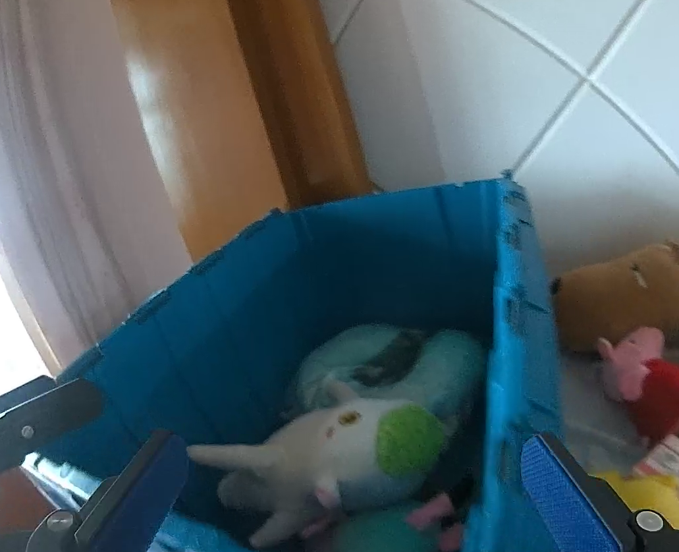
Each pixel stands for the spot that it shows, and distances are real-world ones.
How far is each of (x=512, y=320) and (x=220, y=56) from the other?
2.192 ft

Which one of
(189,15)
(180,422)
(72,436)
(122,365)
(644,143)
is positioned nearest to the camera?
(72,436)

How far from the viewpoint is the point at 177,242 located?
1115 millimetres

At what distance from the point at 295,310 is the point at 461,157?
409mm

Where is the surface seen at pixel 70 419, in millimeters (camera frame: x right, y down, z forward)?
(-108, 54, 130)

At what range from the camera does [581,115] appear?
58.1 centimetres

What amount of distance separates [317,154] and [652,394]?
642mm

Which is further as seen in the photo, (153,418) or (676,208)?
(676,208)

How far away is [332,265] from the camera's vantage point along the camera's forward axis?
72.0 centimetres

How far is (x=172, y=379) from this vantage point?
43.8 centimetres

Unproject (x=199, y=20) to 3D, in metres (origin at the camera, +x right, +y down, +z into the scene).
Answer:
(-0.260, -0.475, 0.614)

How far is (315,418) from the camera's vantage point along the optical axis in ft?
1.216

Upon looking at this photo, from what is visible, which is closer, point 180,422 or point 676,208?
point 180,422

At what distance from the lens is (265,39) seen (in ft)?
2.087

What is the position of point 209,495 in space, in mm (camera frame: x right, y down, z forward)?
(-158, 256, 417)

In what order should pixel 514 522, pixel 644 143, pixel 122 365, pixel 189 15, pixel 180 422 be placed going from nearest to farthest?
pixel 514 522
pixel 122 365
pixel 180 422
pixel 644 143
pixel 189 15

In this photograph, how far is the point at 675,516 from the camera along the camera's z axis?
7.97 inches

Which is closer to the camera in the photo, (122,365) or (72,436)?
(72,436)

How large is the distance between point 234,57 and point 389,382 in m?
0.593

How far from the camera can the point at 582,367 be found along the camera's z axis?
546 millimetres

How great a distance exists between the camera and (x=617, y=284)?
1.677ft

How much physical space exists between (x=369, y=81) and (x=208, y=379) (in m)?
0.589

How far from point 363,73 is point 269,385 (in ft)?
1.904
